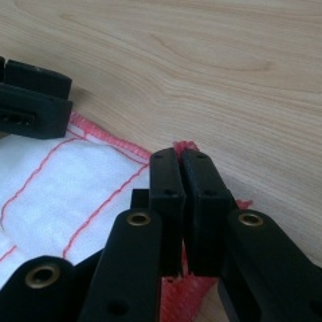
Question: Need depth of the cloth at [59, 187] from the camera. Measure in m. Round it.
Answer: 0.13 m

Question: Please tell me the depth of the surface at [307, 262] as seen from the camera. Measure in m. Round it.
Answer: 0.06 m

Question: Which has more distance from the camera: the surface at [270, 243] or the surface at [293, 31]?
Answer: The surface at [293, 31]

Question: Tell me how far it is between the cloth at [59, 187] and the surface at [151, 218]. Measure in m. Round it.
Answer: 0.08 m

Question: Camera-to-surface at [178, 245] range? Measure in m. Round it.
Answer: 0.08 m

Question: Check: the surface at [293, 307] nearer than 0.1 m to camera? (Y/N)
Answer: Y

